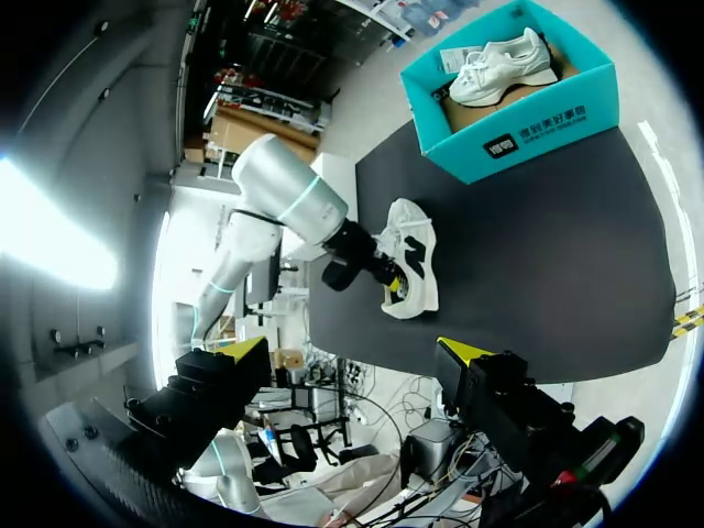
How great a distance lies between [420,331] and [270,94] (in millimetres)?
3689

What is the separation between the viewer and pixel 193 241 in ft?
12.85

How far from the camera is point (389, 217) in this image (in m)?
0.55

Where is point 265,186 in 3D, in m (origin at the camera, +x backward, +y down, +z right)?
(-0.310, -0.106, -0.128)

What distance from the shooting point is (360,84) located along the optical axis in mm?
2481

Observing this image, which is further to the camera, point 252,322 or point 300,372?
point 252,322

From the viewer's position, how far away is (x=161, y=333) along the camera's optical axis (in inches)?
125.94

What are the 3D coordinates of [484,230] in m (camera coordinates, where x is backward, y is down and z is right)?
(-0.410, -0.058, 0.260)

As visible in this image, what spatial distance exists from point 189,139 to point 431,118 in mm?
5152

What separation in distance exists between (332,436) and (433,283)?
2.33m

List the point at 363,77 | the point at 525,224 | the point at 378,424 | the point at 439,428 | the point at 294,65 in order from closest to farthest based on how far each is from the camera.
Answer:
the point at 525,224, the point at 439,428, the point at 378,424, the point at 363,77, the point at 294,65

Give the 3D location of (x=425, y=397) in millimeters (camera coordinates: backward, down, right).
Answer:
(-1273, 900, 463)

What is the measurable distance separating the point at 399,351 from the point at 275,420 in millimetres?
2531

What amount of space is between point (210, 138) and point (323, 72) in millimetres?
2395

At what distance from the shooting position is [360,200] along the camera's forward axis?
0.79 m

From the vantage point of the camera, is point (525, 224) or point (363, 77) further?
point (363, 77)

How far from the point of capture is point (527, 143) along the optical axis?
279 millimetres

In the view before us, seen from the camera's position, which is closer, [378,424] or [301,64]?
[378,424]

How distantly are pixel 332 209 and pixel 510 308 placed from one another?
35.8cm

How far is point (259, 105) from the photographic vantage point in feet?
8.71

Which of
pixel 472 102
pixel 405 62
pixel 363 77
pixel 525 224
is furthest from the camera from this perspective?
pixel 363 77

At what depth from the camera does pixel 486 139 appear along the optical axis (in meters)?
0.30

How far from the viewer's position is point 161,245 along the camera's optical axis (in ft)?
11.39
